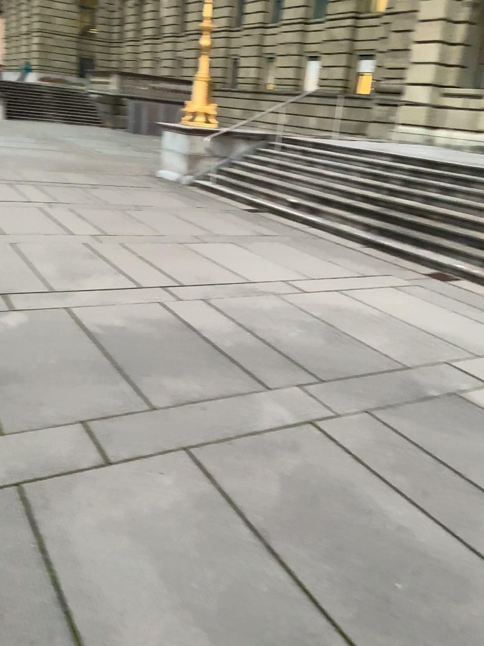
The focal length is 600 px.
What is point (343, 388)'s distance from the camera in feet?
11.9

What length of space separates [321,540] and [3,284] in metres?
3.42

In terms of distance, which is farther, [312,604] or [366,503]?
[366,503]

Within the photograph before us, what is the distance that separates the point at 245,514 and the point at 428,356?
7.77 ft

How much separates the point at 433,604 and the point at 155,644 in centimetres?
94

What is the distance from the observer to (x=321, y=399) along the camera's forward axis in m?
3.44

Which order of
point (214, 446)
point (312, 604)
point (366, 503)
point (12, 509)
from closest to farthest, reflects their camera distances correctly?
1. point (312, 604)
2. point (12, 509)
3. point (366, 503)
4. point (214, 446)

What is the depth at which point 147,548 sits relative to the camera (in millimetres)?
2124

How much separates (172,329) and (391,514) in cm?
223

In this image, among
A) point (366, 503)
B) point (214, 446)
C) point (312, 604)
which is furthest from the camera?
point (214, 446)

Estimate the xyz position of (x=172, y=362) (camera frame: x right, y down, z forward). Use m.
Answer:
(-0.43, 0.25, 3.70)

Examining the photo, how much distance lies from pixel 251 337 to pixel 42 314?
58.0 inches

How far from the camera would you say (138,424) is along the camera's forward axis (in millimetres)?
2948

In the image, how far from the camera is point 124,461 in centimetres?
264

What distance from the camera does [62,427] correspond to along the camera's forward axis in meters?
2.85

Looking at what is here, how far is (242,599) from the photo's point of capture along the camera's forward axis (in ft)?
6.43

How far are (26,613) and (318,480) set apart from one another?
4.30 ft

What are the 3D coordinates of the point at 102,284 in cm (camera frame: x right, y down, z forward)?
(-117, -32, 498)

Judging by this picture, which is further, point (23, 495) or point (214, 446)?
point (214, 446)

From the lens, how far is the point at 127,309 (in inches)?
178

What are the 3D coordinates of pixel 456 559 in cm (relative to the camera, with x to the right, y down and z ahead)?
(81, 89, 225)

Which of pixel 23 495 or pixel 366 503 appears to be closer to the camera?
pixel 23 495

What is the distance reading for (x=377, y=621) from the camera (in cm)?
193
